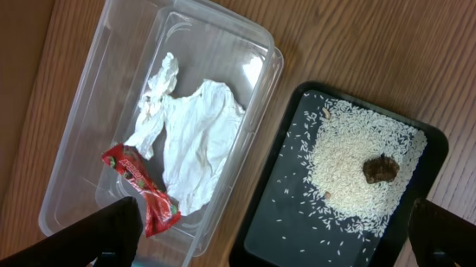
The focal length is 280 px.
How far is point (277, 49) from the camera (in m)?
0.37
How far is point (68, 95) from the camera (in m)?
0.44
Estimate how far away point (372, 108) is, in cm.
35.8
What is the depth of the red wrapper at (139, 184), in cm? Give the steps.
Physical size ≈ 13.6 cm
Endpoints: (117, 144), (166, 230)
Size in pixels = √((166 − 117)² + (230 − 144)²) = 99 px
Depth = focal length × physical size / size in pixels = 280 × 13.6 / 99 = 38.5 cm
